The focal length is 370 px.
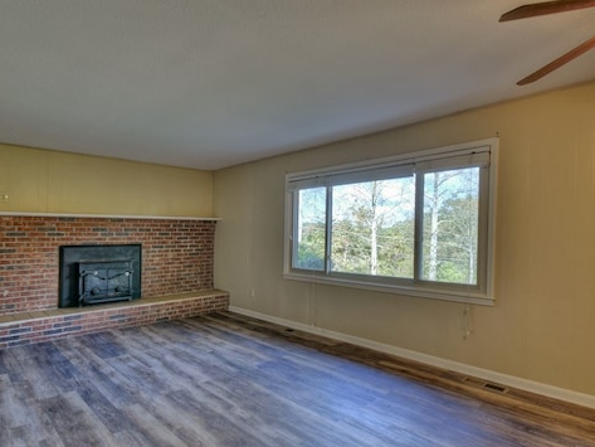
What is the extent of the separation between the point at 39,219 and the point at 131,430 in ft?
11.4

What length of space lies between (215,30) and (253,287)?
4.03 meters

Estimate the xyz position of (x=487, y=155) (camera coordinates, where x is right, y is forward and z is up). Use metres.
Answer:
(1.61, 3.18, 0.57)

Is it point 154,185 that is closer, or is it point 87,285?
point 87,285

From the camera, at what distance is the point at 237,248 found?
5.86 metres

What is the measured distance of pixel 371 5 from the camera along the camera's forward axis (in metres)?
1.78

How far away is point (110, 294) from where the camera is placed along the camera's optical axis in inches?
201

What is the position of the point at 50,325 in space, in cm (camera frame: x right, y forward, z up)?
(-285, 426, -118)

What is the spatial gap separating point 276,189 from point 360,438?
3523mm

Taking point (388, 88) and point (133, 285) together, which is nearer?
point (388, 88)

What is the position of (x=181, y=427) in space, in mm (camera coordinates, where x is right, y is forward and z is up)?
(-748, 2368, -1318)

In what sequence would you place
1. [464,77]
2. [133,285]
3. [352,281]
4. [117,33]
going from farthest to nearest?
[133,285], [352,281], [464,77], [117,33]

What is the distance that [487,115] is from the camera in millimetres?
3215

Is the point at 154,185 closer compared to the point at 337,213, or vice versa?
the point at 337,213

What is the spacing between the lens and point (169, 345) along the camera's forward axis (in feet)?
13.4

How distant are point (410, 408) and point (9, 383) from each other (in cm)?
321

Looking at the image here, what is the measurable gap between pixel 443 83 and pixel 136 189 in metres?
4.57

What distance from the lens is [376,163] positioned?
398 cm

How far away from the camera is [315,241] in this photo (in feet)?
15.4

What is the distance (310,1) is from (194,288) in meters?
5.16

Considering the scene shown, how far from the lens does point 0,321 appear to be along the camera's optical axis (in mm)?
4040

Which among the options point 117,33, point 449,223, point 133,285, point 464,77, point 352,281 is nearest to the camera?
point 117,33

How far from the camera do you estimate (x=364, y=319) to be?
13.4 ft
